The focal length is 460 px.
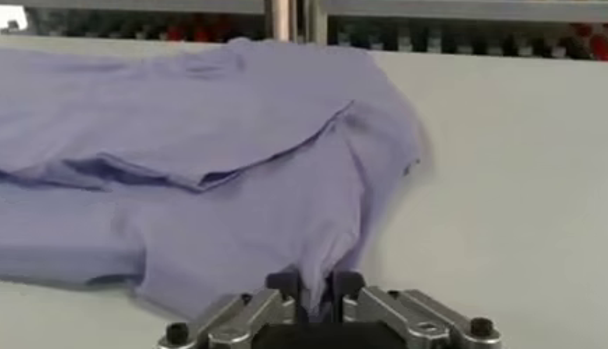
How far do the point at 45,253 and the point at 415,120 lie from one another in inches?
11.01

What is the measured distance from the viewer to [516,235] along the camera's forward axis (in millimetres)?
270

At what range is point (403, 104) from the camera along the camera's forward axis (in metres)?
0.397

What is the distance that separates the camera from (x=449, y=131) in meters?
0.368

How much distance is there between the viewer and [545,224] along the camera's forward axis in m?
0.278

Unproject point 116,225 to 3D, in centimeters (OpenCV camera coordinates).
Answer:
(-10.7, 2.9, 26.4)

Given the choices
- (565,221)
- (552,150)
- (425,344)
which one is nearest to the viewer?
(425,344)

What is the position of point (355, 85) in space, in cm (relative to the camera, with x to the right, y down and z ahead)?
(4.7, -8.1, 42.6)

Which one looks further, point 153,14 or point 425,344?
point 153,14

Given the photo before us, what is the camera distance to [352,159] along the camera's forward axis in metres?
0.320

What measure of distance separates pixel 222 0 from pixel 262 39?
230mm

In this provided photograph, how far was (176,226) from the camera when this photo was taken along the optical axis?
0.865 ft

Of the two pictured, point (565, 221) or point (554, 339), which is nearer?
point (554, 339)

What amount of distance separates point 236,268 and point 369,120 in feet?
0.556

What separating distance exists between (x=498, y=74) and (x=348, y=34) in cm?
78.3

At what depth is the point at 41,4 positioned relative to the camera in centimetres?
111.2

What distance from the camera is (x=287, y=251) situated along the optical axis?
0.841 ft

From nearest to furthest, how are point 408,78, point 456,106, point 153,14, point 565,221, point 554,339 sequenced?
point 554,339, point 565,221, point 456,106, point 408,78, point 153,14

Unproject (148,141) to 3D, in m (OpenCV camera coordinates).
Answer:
(-0.117, -0.025, 0.349)

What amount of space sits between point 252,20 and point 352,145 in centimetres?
99.4

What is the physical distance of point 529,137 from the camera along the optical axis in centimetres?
36.0

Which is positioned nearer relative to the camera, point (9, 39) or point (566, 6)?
point (9, 39)

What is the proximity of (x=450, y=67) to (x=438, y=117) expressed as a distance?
11.1cm
